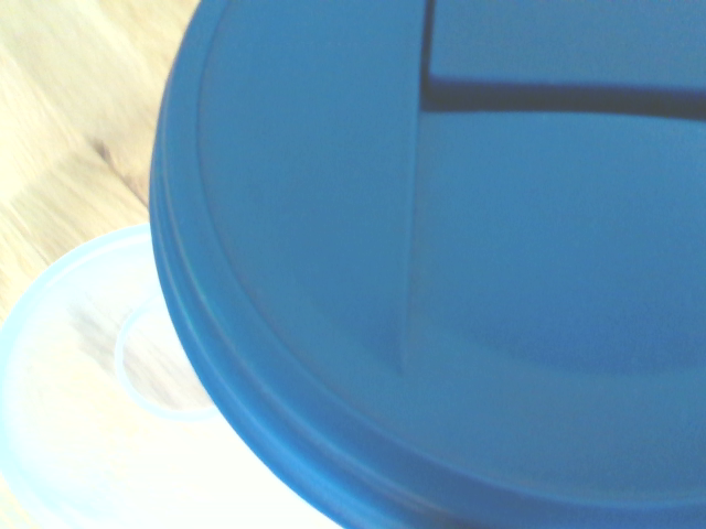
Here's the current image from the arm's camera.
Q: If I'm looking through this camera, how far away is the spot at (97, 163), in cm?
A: 36.8
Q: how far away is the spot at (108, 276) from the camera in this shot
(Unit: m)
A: 0.375
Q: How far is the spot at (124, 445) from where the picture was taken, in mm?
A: 391
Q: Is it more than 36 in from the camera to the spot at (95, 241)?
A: No
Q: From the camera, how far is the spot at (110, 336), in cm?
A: 38.1
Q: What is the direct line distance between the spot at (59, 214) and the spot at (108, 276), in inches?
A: 1.7
